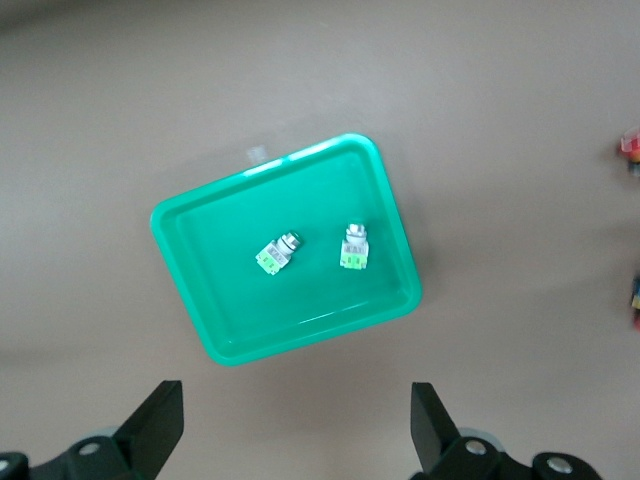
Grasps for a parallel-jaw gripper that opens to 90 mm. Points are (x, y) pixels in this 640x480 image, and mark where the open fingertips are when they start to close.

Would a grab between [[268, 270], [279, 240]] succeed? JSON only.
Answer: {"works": false, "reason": "finger_hits_object"}

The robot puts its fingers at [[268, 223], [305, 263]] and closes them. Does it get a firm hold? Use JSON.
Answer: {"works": true}

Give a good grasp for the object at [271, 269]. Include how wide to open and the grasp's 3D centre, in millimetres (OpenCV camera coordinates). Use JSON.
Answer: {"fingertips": [[267, 234], [294, 263]], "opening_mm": 58, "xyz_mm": [-60, 7, 561]}

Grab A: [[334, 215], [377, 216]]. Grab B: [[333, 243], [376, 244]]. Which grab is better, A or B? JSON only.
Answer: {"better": "B", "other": "slips"}

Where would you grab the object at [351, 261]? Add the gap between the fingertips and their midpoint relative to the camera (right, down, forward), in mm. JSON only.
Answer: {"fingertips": [[335, 242], [374, 244]], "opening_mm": 56, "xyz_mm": [45, -1, 554]}

